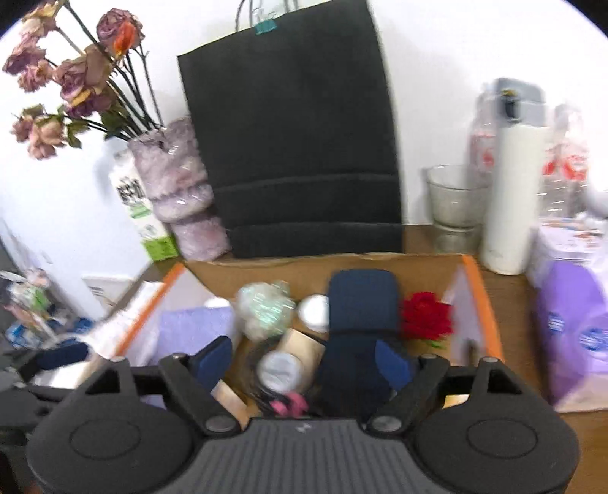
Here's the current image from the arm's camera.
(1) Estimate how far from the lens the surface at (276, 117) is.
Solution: 28.2 cm
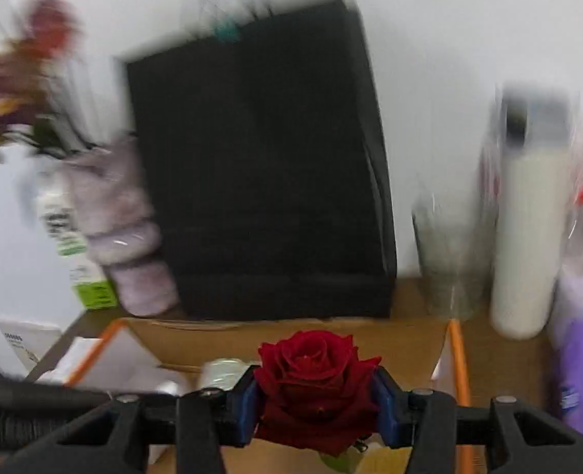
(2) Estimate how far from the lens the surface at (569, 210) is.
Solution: 32.4 cm
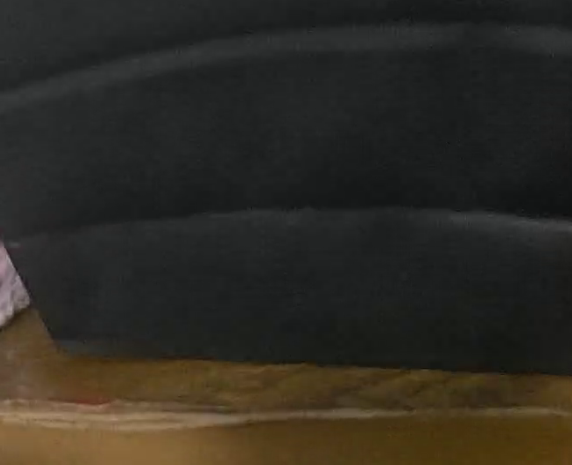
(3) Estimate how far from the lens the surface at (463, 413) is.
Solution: 13.4 cm
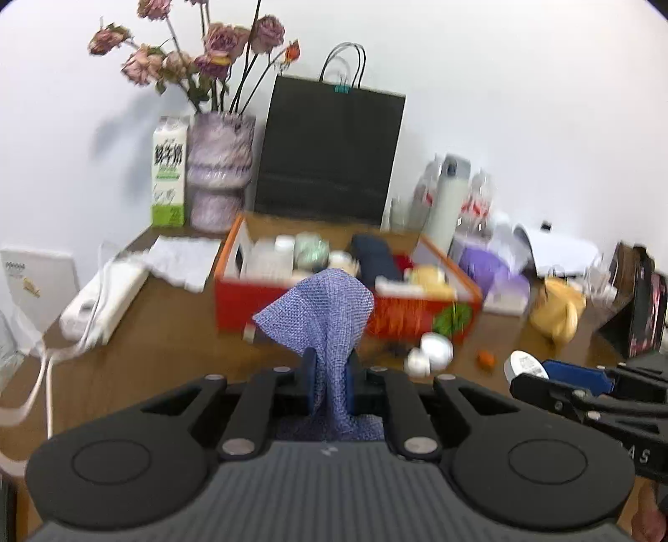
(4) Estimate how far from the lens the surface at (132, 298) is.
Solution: 34.4 cm
